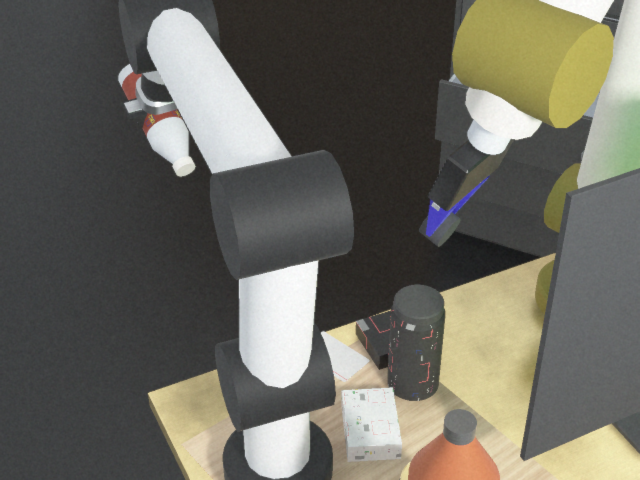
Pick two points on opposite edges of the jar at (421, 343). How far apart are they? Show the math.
Real size ≈ 6.8 cm
Endpoints: (389, 340), (442, 345)
Size in pixels = √((442 - 389)² + (345 - 340)²) = 53 px
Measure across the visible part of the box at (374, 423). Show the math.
Real size ≈ 6.7 cm
Endpoints: (344, 427), (397, 421)
Size in pixels = √((397 - 344)² + (427 - 421)²) = 53 px
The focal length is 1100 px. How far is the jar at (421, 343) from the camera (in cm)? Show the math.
Depth = focal length · real size / size in pixels = 1100 · 6.8 / 53 = 141.1 cm
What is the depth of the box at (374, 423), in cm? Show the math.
Depth = focal length · real size / size in pixels = 1100 · 6.7 / 53 = 139.1 cm
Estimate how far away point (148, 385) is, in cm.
240.9
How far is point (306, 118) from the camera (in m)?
3.21
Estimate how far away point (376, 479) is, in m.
1.35
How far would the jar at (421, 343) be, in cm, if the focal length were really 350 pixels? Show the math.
Depth = focal length · real size / size in pixels = 350 · 6.8 / 53 = 44.9 cm
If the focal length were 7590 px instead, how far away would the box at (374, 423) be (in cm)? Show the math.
Depth = focal length · real size / size in pixels = 7590 · 6.7 / 53 = 959.5 cm
